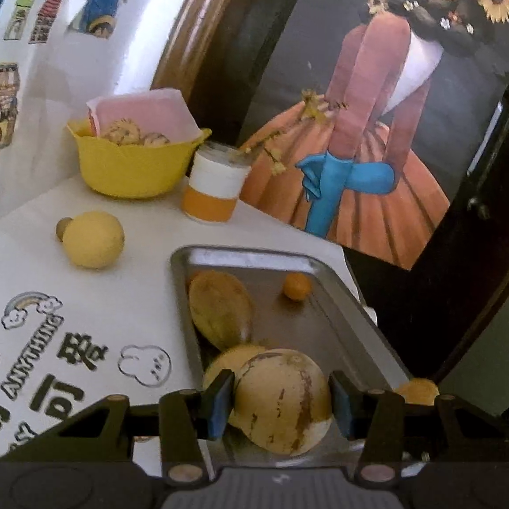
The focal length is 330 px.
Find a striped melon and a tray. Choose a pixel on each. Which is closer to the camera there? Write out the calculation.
Striped melon: at (282, 392), depth: about 12.2 cm
Tray: at (328, 328), depth: about 34.5 cm
Comparison: 12.2 < 34.5
Closer to the camera: striped melon
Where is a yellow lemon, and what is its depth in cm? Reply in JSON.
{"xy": [93, 240], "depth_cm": 25.4}
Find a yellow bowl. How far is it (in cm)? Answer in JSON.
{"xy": [115, 170], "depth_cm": 36.1}
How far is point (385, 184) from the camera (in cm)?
78.1
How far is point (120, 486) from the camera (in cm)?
5.0
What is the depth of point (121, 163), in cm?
35.4
